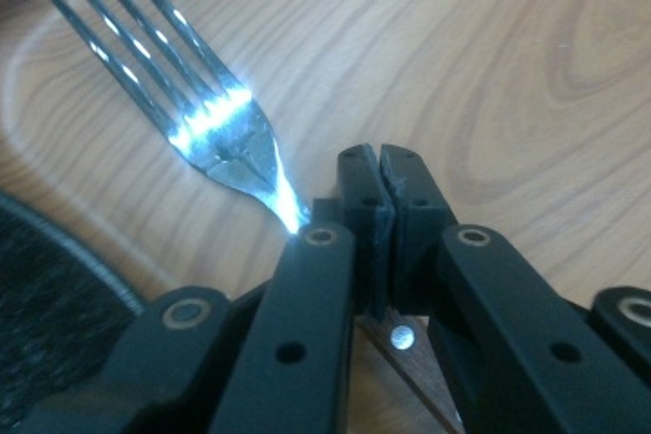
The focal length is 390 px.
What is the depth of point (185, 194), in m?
0.103
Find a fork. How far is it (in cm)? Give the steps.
Pixel: (226, 143)
Edge pixels: (158, 129), (228, 69)
Size in the image = √((228 - 158)² + (129 - 69)²) = 92 px
Real size ≈ 2.4 cm
Distance = focal length · real size / size in the image = 390 · 2.4 / 92 = 10.2 cm
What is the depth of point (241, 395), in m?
0.048
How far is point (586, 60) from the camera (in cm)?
12.2
